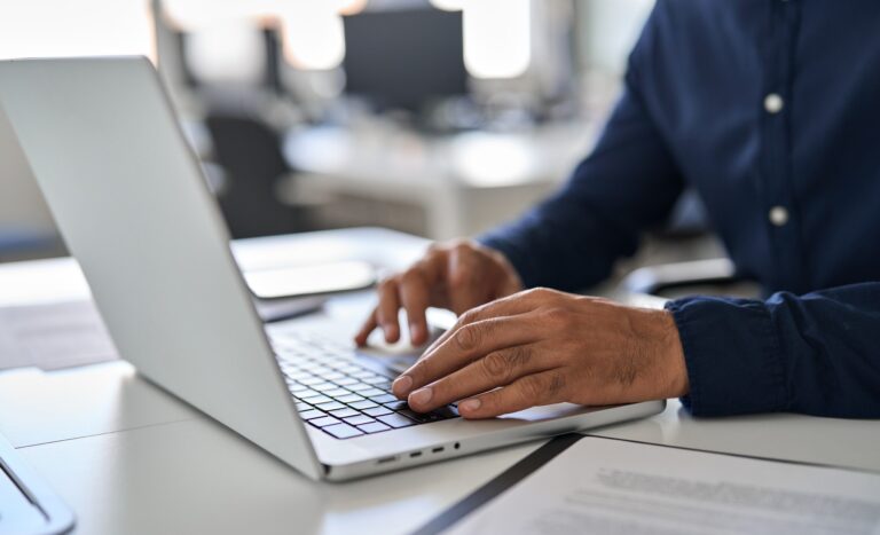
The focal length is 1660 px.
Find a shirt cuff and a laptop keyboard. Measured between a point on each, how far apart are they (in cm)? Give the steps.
Shirt cuff: pixel (730, 356), depth ≈ 107.1 cm
Laptop keyboard: pixel (344, 390), depth ≈ 111.3 cm
Offset across the image ≈ 25.2 cm
Depth offset = 111.3 − 107.1 = 4.2 cm
Straight-line distance = √(offset across the image² + depth offset²) = √(25.2² + 4.2²) = 25.5 cm
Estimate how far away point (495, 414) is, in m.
1.034
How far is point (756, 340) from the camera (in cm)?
107.6
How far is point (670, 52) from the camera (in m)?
1.540
